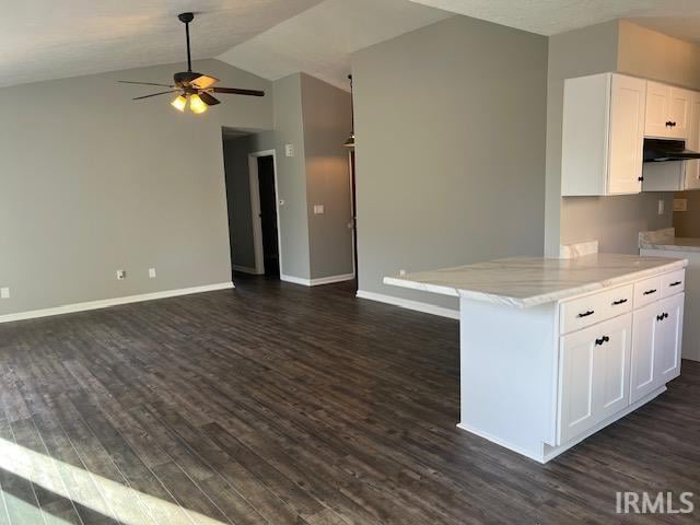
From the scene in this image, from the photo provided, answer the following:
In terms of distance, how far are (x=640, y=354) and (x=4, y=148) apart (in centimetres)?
672

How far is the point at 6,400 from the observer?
11.9 ft

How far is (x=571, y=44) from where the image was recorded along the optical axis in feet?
10.8

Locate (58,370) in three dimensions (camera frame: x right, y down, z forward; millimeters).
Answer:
(-2465, 911, 4254)

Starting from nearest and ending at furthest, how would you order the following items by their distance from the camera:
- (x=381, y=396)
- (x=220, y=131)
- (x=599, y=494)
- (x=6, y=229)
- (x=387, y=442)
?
(x=599, y=494) → (x=387, y=442) → (x=381, y=396) → (x=6, y=229) → (x=220, y=131)

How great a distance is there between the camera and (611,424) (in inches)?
116

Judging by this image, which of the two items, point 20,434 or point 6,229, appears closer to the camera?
point 20,434

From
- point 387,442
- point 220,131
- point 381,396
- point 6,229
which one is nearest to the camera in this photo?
point 387,442

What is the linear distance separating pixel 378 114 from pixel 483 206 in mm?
1896

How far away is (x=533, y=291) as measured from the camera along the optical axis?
2412 mm

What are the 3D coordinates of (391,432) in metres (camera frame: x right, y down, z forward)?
(0.24, 0.99, 2.93)

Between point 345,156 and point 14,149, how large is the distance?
435 centimetres

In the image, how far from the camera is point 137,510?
228 cm

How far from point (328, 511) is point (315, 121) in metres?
6.14

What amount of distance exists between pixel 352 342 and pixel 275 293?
108 inches

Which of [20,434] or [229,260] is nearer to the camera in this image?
[20,434]

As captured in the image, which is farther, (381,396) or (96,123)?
(96,123)

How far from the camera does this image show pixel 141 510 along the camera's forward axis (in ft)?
7.48

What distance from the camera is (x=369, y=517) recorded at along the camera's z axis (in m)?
2.17

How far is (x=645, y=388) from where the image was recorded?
311 cm

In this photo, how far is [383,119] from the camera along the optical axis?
6012mm

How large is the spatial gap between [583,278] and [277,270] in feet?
22.7

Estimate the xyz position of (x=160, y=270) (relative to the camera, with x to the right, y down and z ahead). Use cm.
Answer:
(-269, 12, 714)
